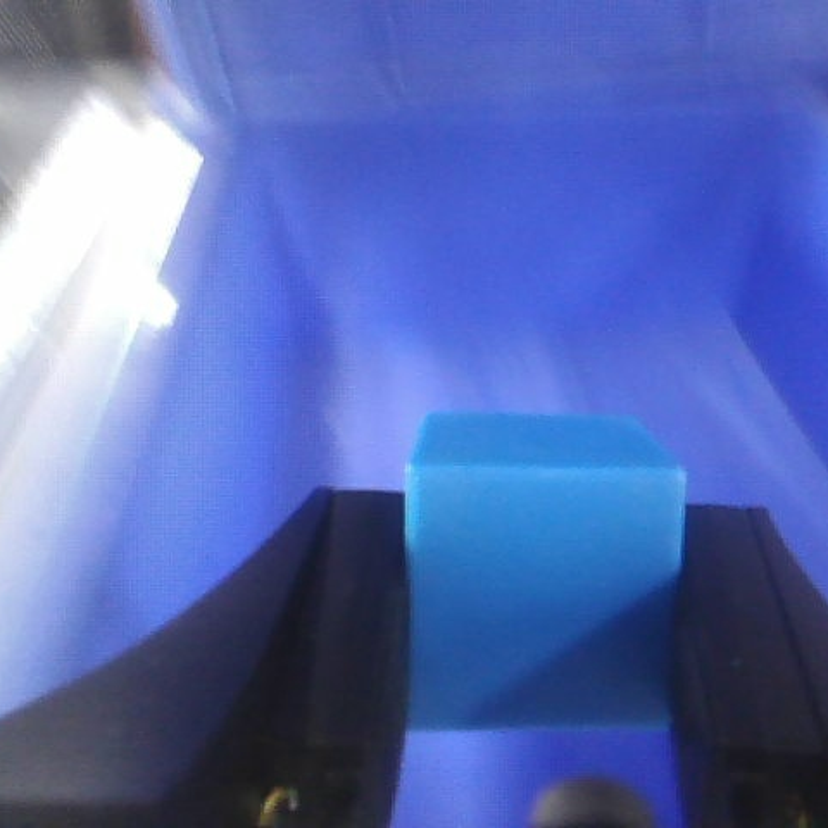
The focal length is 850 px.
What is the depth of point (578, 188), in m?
0.535
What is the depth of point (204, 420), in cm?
33.0
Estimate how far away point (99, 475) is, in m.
0.248
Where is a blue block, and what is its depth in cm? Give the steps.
Position in the image: (545, 518)
Edges: (545, 416), (545, 725)
Span in the image = 725 - 416 = 309 px
Real span ≈ 3.9 cm
Depth = focal length × real span / span in the image = 850 × 3.9 / 309 = 10.7 cm
